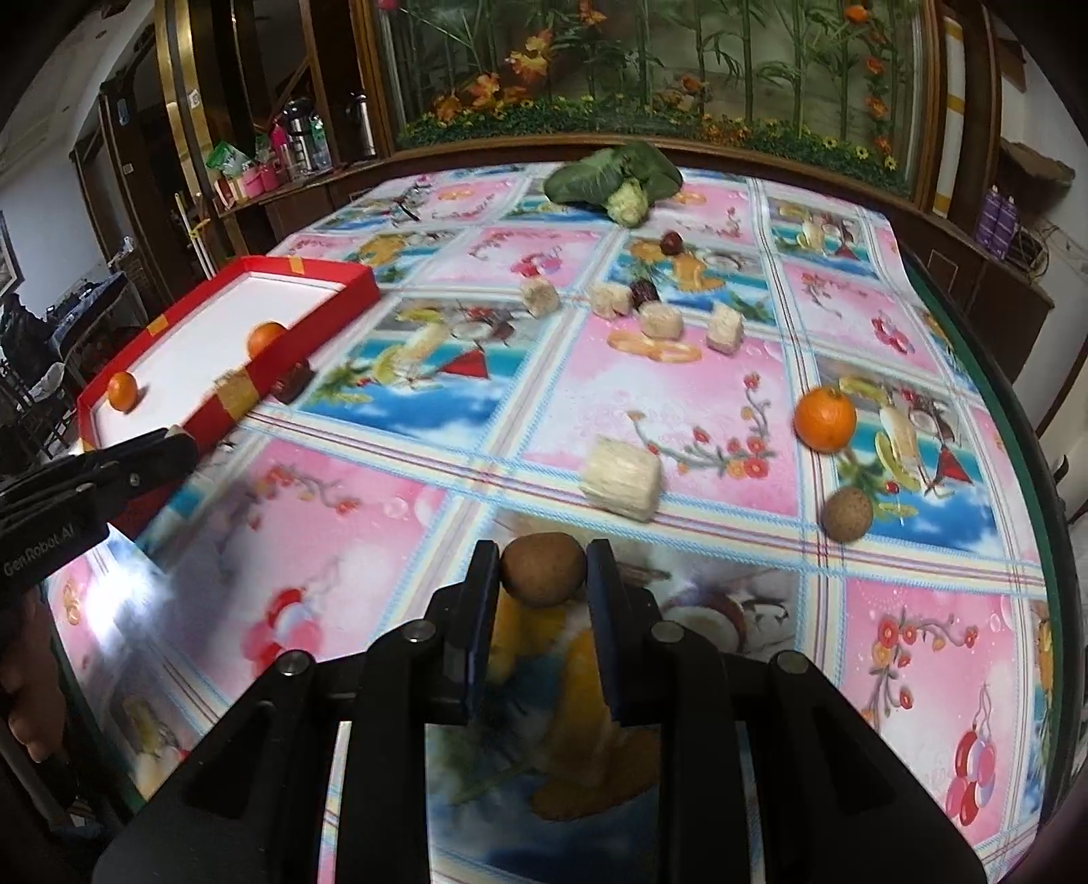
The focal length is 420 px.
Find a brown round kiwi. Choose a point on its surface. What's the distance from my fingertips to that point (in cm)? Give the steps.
Where the fingertips would meet: at (542, 564), depth ≈ 12.9 cm
Brown round kiwi: at (542, 568), depth ≈ 10.6 cm
Forward = object depth − fingertip depth = 10.6 − 12.9 = -2.3 cm
Right of the fingertips ≈ 0.0 cm
Down from the fingertips ≈ -0.5 cm
Total distance = √(forward² + right² + down²) = √((-2.3)² + 0.0² + (-0.5)²) = 2.4 cm
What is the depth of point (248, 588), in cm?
13.9
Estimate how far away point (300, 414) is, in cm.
20.9
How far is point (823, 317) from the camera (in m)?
0.23
